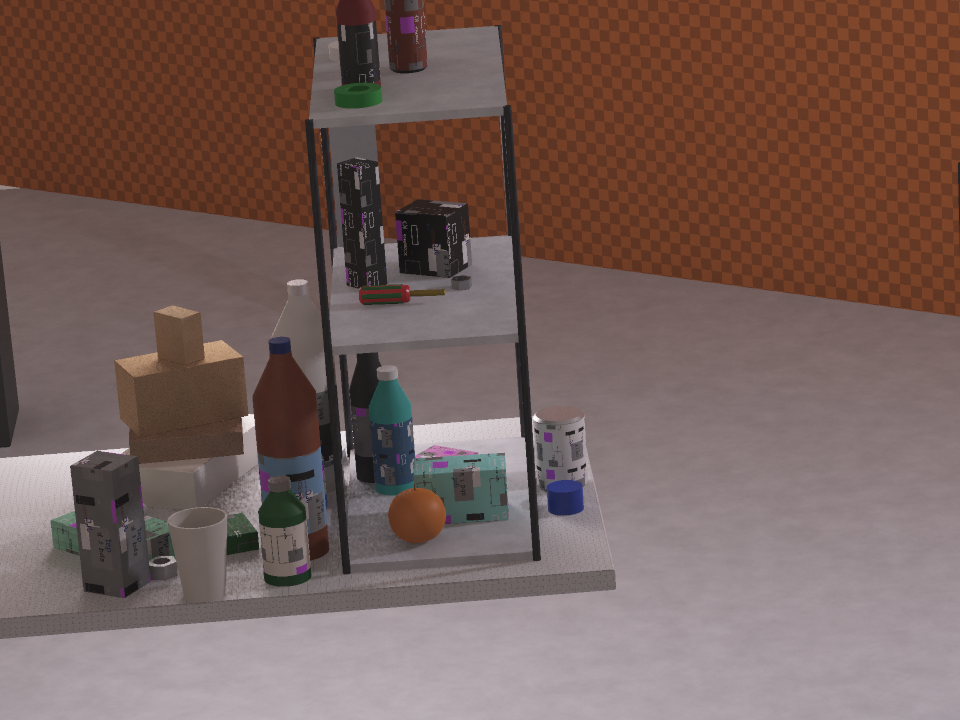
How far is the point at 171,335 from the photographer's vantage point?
16.957 feet

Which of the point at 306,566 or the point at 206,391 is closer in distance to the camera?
the point at 306,566

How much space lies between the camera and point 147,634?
642.6 cm

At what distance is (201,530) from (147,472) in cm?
41.0

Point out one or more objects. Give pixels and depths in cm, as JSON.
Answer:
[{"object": "screwdriver", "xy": [392, 294], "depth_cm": 490.4}, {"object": "bottle", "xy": [291, 438], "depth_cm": 485.0}]

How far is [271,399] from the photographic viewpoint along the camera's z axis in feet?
15.872

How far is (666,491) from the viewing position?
6946mm

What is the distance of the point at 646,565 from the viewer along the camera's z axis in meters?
6.584

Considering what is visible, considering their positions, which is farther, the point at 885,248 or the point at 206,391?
the point at 885,248

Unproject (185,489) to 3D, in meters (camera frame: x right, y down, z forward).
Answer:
(-0.426, 0.187, 5.120)

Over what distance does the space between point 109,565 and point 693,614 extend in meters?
1.775

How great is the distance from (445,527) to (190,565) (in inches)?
15.56

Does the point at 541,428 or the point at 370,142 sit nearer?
the point at 541,428

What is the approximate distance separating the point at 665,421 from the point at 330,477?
88.90 inches

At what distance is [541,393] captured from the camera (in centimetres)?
755.6

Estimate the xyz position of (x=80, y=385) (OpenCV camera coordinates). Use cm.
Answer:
(-88.2, 5.6, 781.4)

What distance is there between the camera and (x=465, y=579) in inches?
189.25

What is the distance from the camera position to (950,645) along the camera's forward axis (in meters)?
6.138
